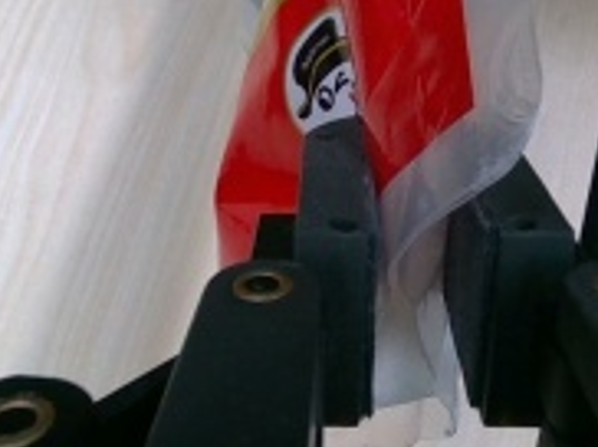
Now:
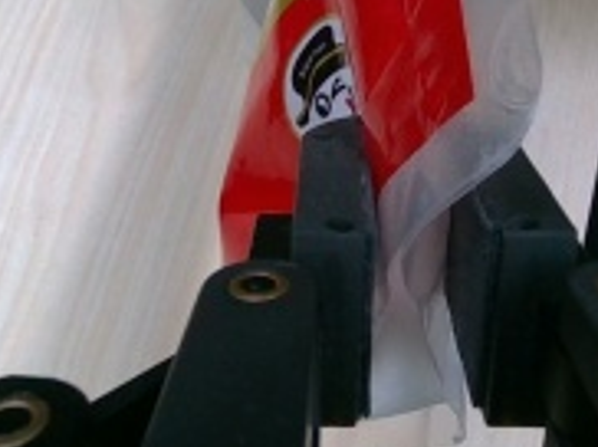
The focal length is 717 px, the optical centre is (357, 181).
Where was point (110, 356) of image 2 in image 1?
[102, 341]
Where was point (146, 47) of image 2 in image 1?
[142, 31]
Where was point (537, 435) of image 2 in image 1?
[532, 432]
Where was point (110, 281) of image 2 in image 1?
[103, 265]
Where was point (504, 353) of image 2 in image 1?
on the gripper
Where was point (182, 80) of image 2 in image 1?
[179, 65]
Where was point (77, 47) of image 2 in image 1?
[73, 30]
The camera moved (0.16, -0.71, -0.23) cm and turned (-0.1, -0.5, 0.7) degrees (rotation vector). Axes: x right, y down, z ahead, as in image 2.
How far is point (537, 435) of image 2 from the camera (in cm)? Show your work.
Match in image 1: (532, 432)
Lens distortion: small
Corrected for the turn = (532, 432) rotated by (0.1, 0.5, -0.7) degrees = (542, 429)
Disparity in y = 429 - 435 = -6 px, too small to triangulate
Depth ≈ 33.8 cm
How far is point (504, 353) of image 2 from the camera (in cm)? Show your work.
Match in image 1: it moves with the camera, so can't triangulate
Depth ≈ 8.8 cm
